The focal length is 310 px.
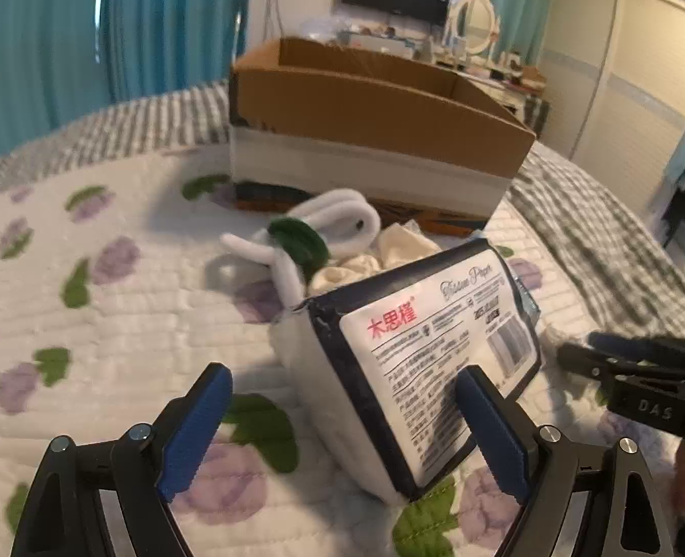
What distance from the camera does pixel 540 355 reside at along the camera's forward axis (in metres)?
0.141

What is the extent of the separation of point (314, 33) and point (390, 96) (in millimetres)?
1708

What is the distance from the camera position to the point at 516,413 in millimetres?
76

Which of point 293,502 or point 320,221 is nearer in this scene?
point 293,502

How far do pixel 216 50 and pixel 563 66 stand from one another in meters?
2.506

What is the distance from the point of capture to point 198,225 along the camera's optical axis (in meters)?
0.209

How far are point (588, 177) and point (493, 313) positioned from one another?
18.62 inches

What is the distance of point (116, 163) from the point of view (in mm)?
258

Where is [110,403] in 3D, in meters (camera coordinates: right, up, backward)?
(-0.113, -0.060, -0.113)

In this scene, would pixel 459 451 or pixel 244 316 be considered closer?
pixel 459 451

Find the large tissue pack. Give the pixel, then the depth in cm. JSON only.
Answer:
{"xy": [425, 364], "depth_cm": 9.8}

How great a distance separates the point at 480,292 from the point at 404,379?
56 millimetres

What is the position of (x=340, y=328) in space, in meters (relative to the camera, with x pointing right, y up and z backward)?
(0.000, -0.015, -0.092)

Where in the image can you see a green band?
(308, 237)

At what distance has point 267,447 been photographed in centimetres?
11.5

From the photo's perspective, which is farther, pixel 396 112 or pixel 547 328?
pixel 547 328

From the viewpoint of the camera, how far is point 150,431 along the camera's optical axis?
66mm

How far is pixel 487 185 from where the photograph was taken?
0.215 metres

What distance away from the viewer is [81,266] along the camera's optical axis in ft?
0.559
